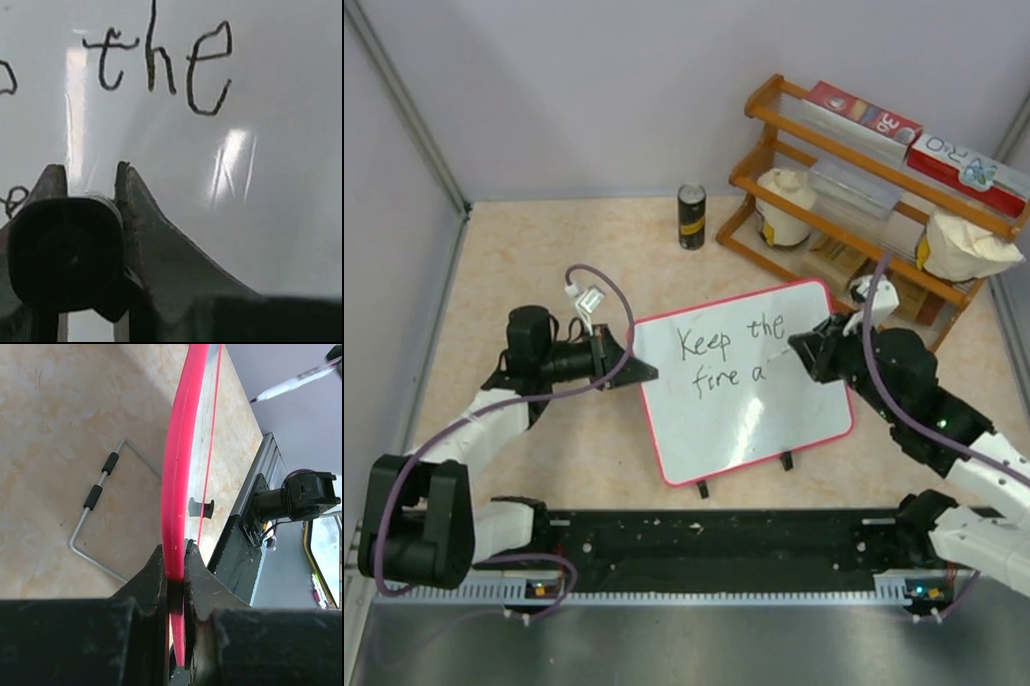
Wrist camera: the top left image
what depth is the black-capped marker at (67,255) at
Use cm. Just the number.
7.8
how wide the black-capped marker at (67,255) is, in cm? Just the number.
1.6
